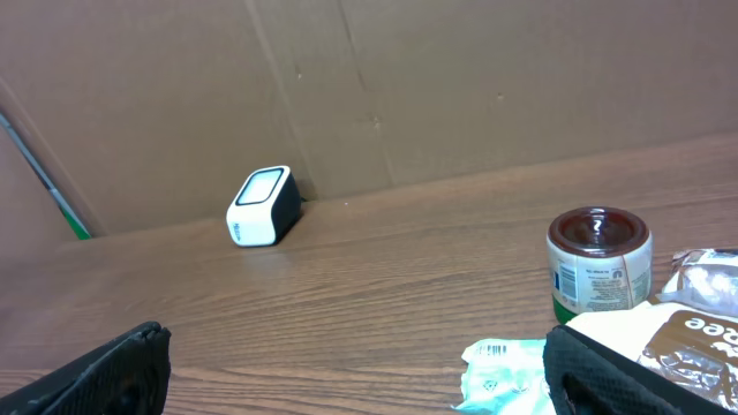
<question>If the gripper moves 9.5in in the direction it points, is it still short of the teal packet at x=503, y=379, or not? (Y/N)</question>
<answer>N.</answer>
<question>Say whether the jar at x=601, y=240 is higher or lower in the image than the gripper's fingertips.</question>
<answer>Higher.</answer>
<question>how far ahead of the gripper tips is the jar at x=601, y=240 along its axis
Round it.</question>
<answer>Around 6in.</answer>
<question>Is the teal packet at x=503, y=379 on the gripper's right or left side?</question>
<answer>Right.</answer>
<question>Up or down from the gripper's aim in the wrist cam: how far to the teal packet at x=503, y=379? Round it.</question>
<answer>Down by 5in.</answer>
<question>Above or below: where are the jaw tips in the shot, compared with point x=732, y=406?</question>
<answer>Above.</answer>
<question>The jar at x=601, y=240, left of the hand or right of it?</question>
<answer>Right.</answer>
